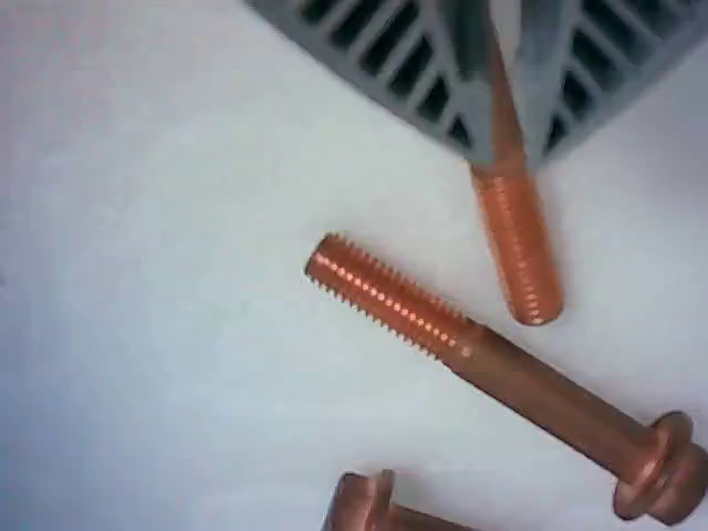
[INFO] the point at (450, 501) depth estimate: 15.8 centimeters
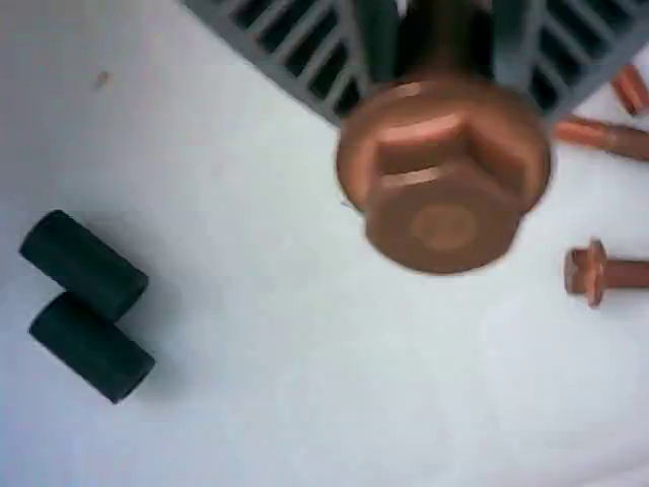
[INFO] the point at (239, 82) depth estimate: 29.6 centimeters
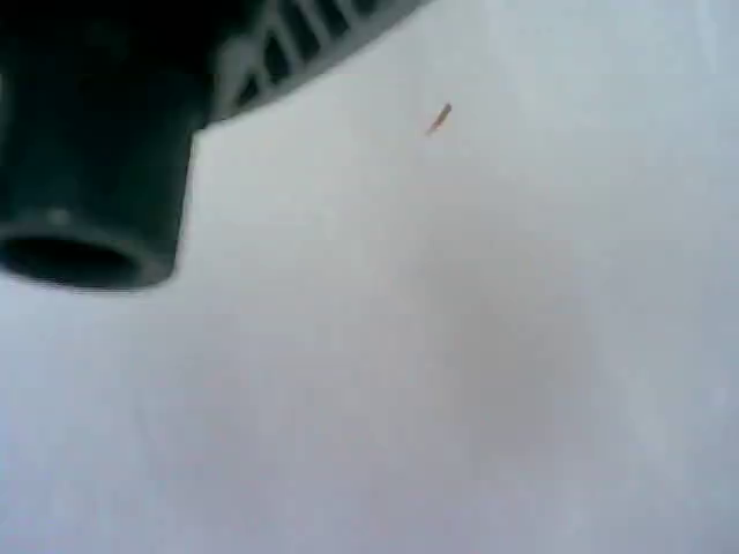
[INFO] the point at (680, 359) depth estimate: 18.5 centimeters
